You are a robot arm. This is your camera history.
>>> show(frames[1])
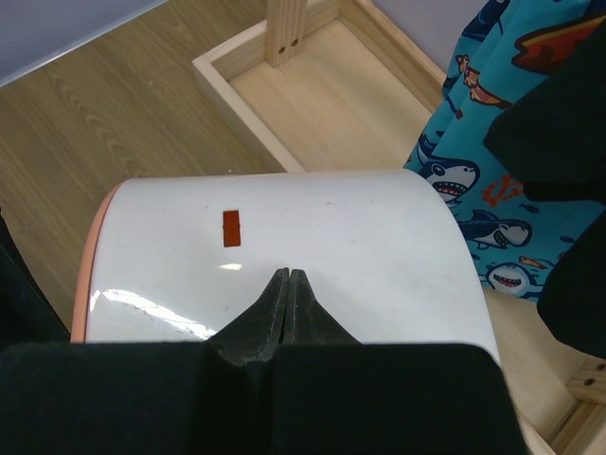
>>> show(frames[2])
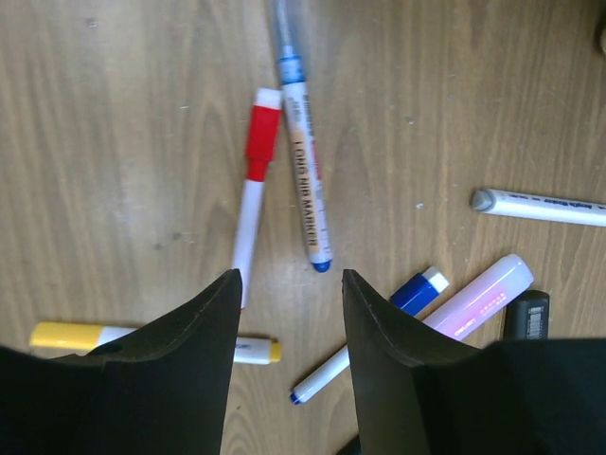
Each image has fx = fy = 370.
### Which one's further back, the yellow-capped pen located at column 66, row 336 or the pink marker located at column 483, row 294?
pink marker

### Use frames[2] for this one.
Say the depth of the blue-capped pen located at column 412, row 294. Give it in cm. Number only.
20.5

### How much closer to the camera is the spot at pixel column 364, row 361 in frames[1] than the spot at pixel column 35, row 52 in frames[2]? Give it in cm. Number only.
12.1

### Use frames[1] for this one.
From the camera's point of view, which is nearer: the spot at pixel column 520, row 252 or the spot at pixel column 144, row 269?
spot at pixel column 144, row 269

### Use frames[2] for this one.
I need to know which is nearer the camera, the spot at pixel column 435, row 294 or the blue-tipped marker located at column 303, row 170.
blue-tipped marker located at column 303, row 170

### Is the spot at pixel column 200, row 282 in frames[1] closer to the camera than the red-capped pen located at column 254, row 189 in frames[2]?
yes

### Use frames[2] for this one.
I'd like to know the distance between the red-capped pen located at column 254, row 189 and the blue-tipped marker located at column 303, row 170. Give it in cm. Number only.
2.5

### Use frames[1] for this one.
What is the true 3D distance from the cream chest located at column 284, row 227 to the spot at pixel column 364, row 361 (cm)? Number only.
13.6

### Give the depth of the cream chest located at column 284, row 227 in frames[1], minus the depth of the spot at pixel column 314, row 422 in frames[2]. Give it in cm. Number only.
-6.3

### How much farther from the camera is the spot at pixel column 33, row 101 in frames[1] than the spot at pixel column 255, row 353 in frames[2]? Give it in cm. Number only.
23.5

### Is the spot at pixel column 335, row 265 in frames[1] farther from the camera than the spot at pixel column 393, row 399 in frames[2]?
yes

